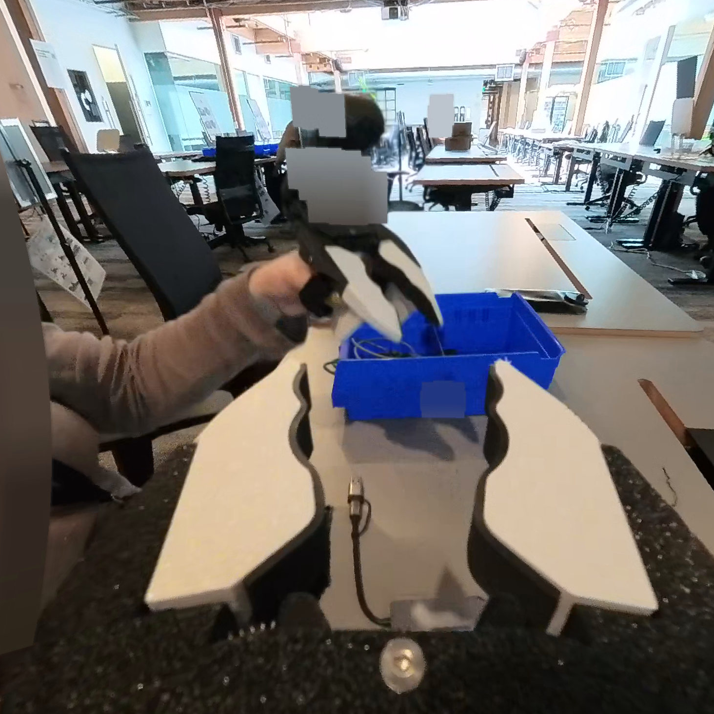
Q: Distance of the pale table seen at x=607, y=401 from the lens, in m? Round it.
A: approximately 0.52 m
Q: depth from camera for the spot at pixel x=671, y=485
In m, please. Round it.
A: approximately 0.39 m
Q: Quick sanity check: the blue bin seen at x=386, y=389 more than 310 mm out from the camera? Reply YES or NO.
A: YES
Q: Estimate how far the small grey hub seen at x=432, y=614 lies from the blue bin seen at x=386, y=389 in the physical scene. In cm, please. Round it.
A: approximately 26 cm
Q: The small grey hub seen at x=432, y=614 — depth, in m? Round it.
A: approximately 0.30 m
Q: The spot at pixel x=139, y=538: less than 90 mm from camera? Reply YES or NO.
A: YES
